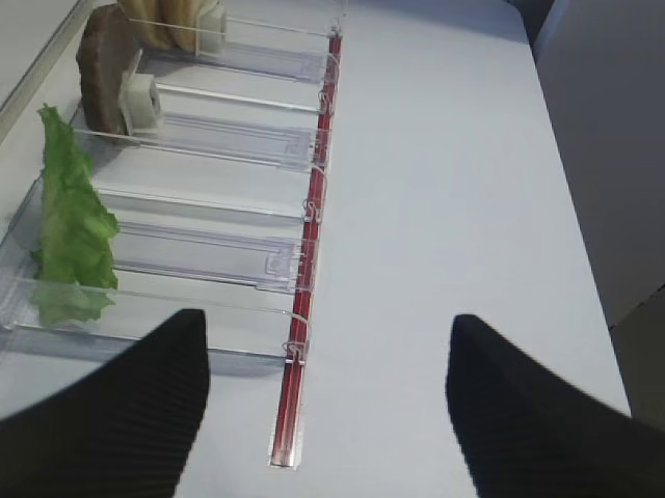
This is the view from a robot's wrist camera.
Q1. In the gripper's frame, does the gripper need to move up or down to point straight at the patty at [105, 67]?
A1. In the gripper's own frame, pointing straight at the patty at [105, 67] requires the gripper to move up.

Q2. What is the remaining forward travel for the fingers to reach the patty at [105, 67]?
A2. 22.5 cm along the approach axis.

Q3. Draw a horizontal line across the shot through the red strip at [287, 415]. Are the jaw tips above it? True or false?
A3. True.

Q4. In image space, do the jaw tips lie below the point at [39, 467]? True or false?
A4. False.

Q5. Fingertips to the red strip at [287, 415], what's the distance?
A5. About 17.4 cm straight-line.

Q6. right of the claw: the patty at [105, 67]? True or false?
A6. false

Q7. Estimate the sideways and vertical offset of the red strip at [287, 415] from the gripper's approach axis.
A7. Shift 2.5 cm to the left and 12.6 cm down.

